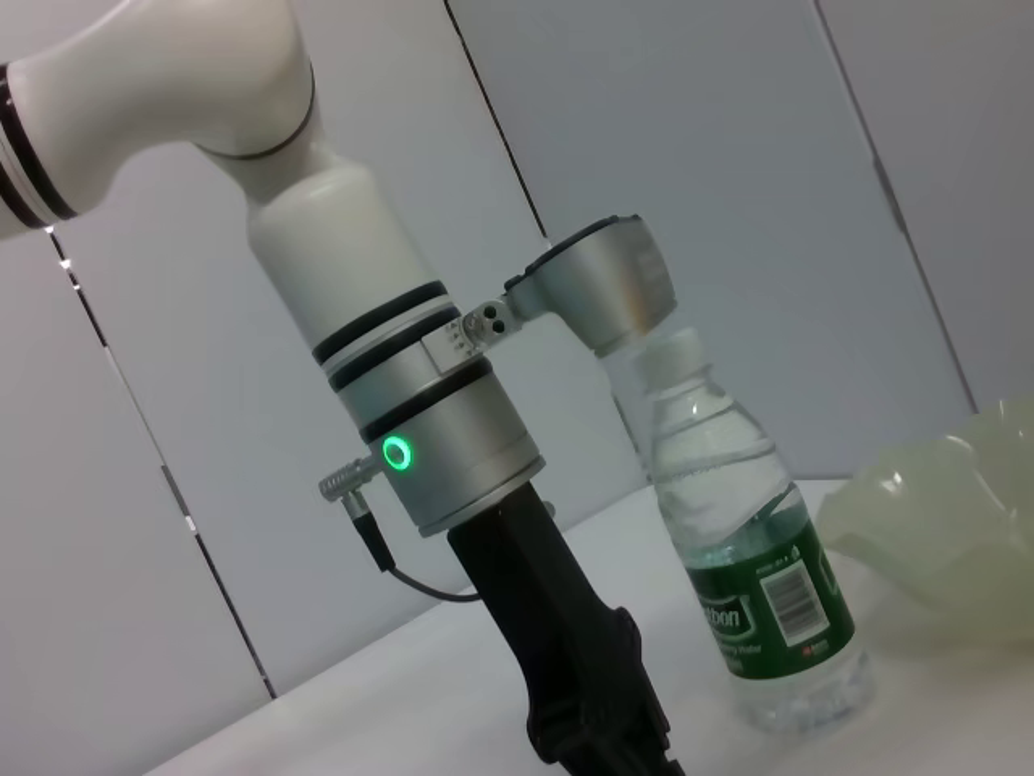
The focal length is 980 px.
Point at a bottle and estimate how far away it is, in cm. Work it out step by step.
Position in the image: (734, 510)
Edges: (667, 339), (820, 727)
Apparent size = √((820 - 667)² + (727 - 339)²) = 417 px
Real size ≈ 17.6 cm
Depth = focal length · real size / apparent size = 980 · 17.6 / 417 = 41.4 cm
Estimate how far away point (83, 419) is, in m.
0.779
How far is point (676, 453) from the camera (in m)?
0.412
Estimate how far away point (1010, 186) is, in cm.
52.5
